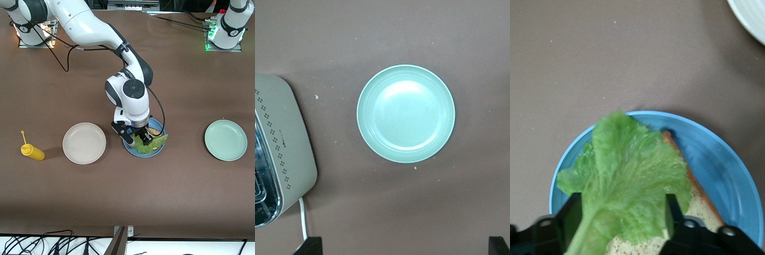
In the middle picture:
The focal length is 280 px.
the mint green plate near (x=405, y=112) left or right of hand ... left
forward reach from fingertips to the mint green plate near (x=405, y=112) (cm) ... 42.7
